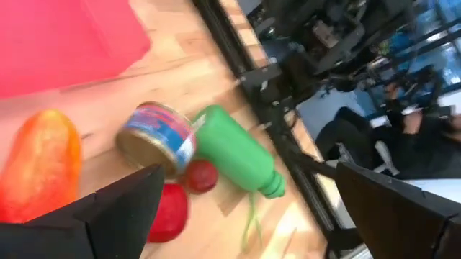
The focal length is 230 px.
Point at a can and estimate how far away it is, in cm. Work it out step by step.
Position in the image: (156, 137)
Edge pixels: (127, 120), (191, 158)
Apparent size = sqrt((191 - 127)**2 + (158 - 120)**2) = 74 px
True size ~ 7.7 cm
Depth = focal length * true size / apparent size = 230 * 7.7 / 74 = 23.9 cm
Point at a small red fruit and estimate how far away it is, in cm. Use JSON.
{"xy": [202, 175], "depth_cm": 29.7}
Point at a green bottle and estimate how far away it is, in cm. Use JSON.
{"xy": [234, 147], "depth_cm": 32.4}
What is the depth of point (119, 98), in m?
0.30
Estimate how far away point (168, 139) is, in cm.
23.4
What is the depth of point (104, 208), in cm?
6.4
